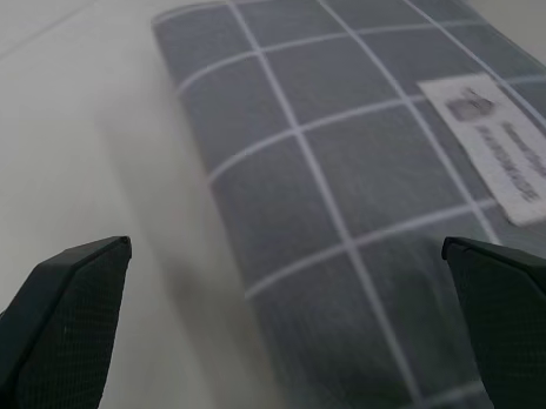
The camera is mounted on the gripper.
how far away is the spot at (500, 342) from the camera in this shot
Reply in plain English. Approximately 8.1 cm.
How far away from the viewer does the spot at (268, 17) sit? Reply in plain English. Maybe 17.4 cm.
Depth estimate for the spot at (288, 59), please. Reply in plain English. I'd say 15.5 cm.
